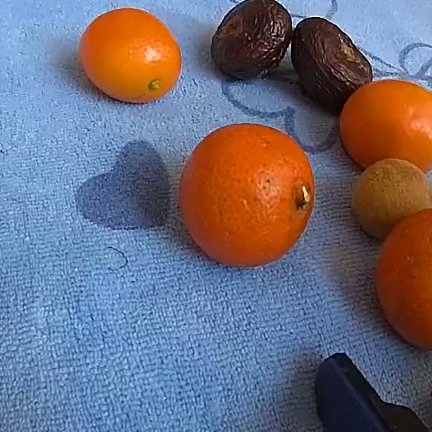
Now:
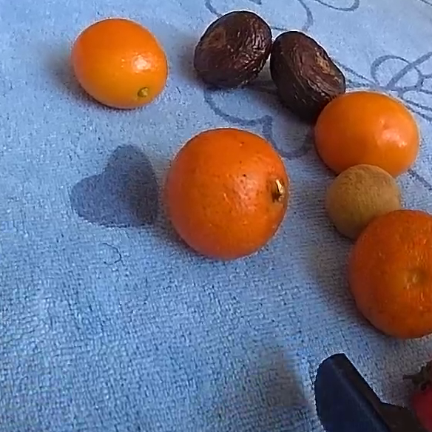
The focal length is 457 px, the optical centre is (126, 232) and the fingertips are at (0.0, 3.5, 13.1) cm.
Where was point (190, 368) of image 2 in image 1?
[198, 383]
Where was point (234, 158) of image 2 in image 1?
[257, 160]
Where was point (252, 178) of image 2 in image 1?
[276, 184]
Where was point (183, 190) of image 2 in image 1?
[198, 190]
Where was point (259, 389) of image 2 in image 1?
[273, 408]
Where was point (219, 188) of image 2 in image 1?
[238, 193]
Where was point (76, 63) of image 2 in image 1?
[84, 56]
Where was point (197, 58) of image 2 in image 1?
[214, 48]
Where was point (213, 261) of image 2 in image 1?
[227, 267]
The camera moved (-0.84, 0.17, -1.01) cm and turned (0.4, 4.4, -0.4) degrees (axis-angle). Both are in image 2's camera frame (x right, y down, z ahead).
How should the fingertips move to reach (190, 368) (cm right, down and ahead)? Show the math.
Same point in image 1: (198, 383)
Lens distortion: small
Corrected for the turn = (198, 383) rotated by (-0.4, -4.4, 0.4) degrees = (161, 386)
Disparity in x = 161 - 190 = -29 px
Pixels from centre = 161 - 126 = 35 px
Depth = (focal length · move right - pixels from centre · move ahead) / disparity = (457 · (-0.84) - 35 · (-1.01)) / (-29) = (-383.88 - (-35.35)) / (-29) = -348.53 / (-29) = 12.0 cm
Right of the camera = (x - centre x) · depth / focal length = (190 - 126) · 12.0 / 457 = 1.7 cm
Down from the camera = (y - centre y) · depth / focal length = (368 - 232) · 12.0 / 457 = 3.6 cm
Offset = (right, down, depth) - fingertips = (1.7, 3.6, 12.0) - (0.0, 3.5, 13.1) = (1.7, 0.1, -1.1) cm
Between the fingers? yes
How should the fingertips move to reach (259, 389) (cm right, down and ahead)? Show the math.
Same point in image 1: (273, 408)
Lens distortion: too large to triangulate
Depth by eye ≈ 11.7 cm
Right of the camera ≈ 3.7 cm
Down from the camera ≈ 4.3 cm
Offset = (right, down, depth) - fingertips = (3.7, 4.3, 11.7) - (0.0, 3.5, 13.1) = (3.7, 0.8, -1.4) cm
Between the fingers? maybe
